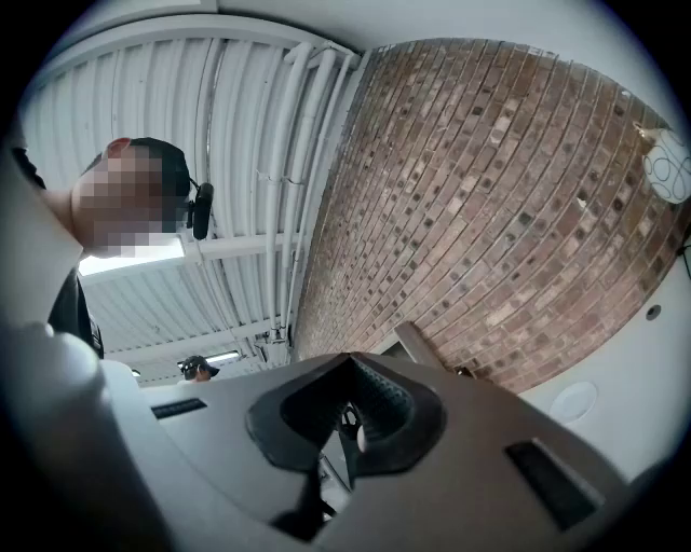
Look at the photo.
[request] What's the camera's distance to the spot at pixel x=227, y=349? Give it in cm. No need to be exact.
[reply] 306cm
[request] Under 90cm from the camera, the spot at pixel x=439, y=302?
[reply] yes
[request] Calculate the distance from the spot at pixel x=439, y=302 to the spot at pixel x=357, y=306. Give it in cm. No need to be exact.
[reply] 62cm
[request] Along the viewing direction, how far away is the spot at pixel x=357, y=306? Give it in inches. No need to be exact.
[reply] 46in
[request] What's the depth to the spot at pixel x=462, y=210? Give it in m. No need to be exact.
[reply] 0.52m
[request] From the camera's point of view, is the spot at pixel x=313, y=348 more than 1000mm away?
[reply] yes
